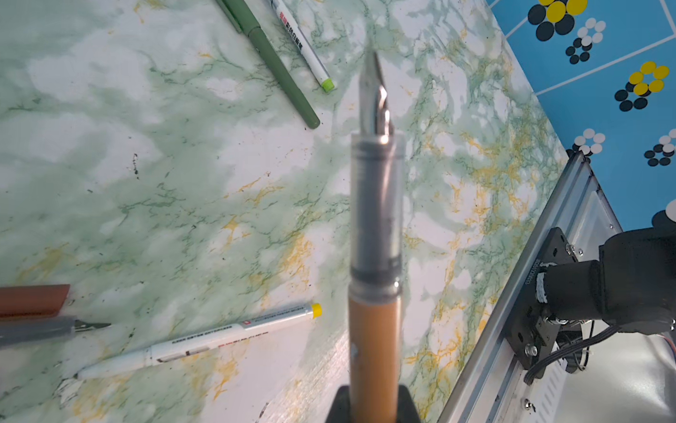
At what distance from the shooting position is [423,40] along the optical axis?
381mm

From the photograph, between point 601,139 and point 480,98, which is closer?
point 480,98

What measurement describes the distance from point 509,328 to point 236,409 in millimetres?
278

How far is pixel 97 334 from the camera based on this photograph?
0.581ft

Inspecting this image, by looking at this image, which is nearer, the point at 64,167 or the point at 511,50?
the point at 64,167

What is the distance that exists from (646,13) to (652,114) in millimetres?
140

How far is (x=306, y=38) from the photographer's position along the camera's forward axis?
11.55 inches

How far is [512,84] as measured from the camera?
0.474 metres

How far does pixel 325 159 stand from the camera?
271 millimetres

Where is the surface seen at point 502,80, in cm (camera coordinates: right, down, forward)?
(24.8, -18.3, 46.0)

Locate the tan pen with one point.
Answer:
[374,329]

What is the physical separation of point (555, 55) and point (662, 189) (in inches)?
11.03

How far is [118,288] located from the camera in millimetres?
186

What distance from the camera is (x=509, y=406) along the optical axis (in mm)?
305

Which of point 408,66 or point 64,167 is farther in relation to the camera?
point 408,66

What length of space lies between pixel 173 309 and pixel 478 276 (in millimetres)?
281

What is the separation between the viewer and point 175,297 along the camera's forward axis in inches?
7.75

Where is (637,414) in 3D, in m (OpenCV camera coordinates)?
(0.442, 0.281, 0.423)
